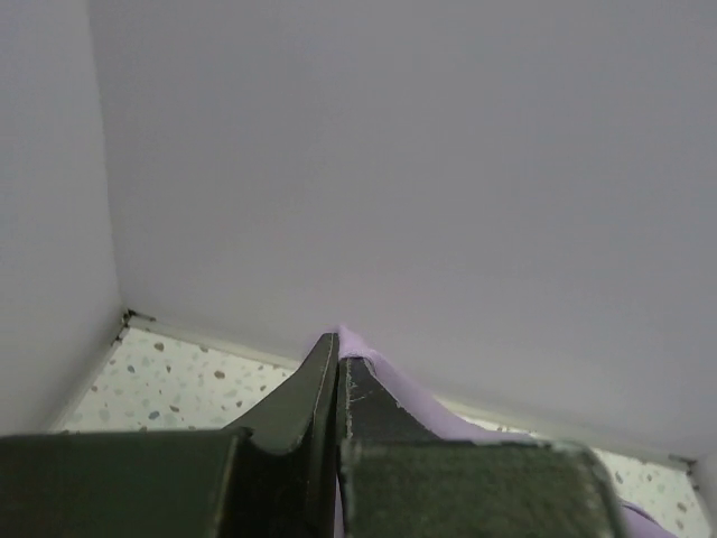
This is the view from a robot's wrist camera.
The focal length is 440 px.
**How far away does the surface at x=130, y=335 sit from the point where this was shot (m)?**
I'd say 0.751 m.

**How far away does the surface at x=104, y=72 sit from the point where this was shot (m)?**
I'd say 0.520 m.

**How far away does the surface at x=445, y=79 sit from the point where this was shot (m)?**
I'd say 0.482 m.

